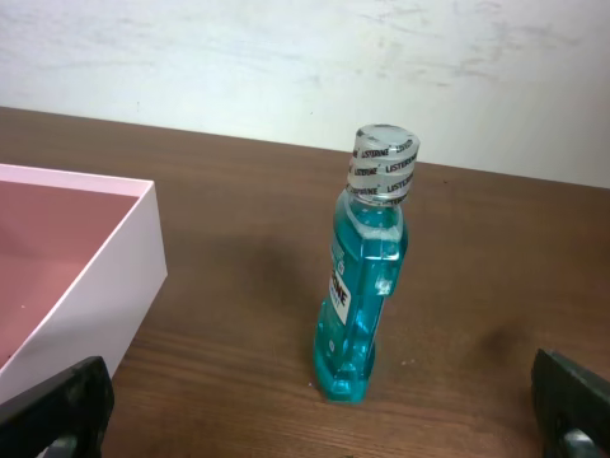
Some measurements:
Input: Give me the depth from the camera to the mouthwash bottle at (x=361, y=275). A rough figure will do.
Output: 8 in.
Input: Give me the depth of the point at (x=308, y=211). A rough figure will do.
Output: 19 in.
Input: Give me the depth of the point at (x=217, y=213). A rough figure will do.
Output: 18 in.
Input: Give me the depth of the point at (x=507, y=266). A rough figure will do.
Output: 17 in.
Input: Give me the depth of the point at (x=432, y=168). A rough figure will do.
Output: 24 in.
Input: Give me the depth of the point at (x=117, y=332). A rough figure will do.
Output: 11 in.
